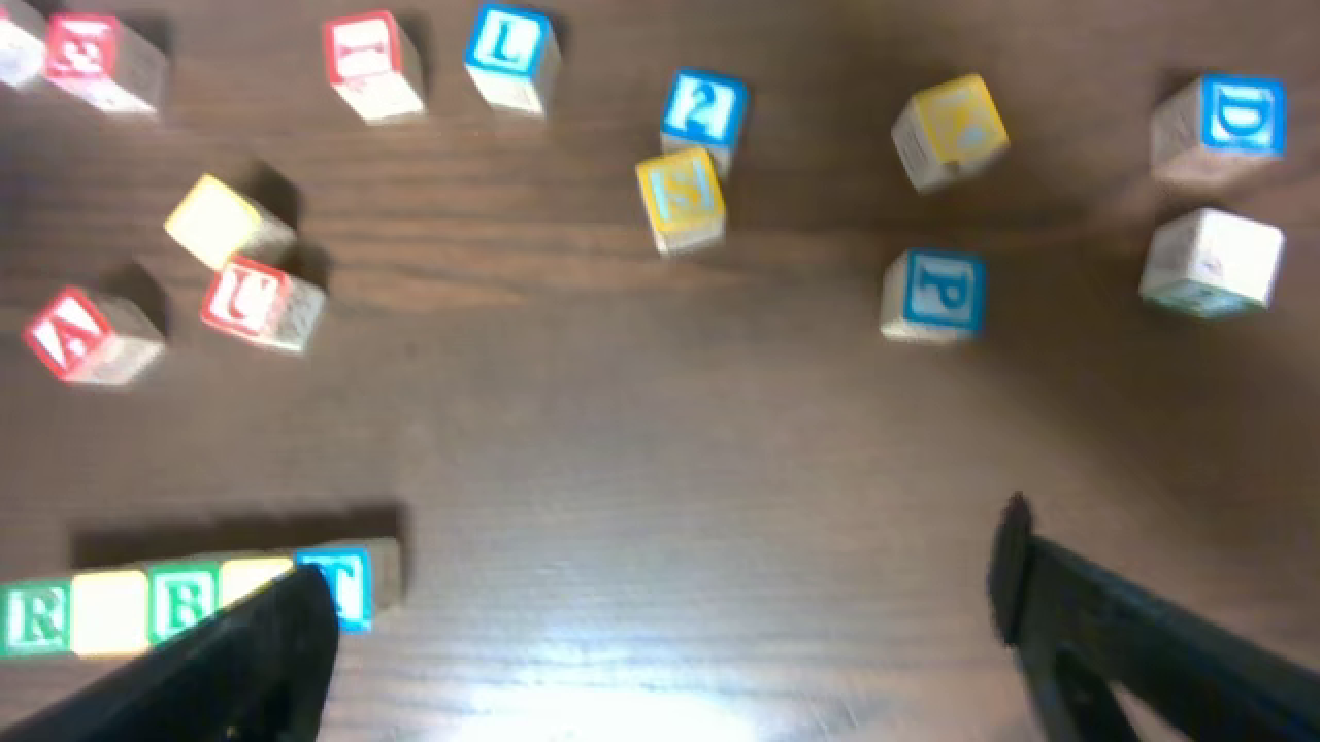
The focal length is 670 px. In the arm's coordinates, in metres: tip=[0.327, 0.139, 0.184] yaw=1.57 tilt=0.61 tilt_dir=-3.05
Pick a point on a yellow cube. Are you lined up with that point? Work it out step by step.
Yellow cube: pixel (675, 176)
Where the gripper would land if lowered straight down: (683, 529)
Error right in the image ≈ -0.002 m
Error up in the image ≈ 0.141 m
Image right, in the arm's axes = (cos(yaw), sin(yaw)) = (cos(1.57), sin(1.57)) = (0.001, 1.000)
Image up, in the arm's axes = (-sin(yaw), cos(yaw)) = (-1.000, 0.001)
Move = error right * image right + error up * image up = -0.002 * (0.001, 1.000) + 0.141 * (-1.000, 0.001) = (-0.141, -0.002) m
Goal = tip + move = (0.327, 0.139) + (-0.141, -0.002) = (0.186, 0.137) m
Distance to move = sqrt((-0.141)^2 + (-0.002)^2) = 0.141 m
Lined up (within 0.02 m)? 0.141 >= 0.02, so no
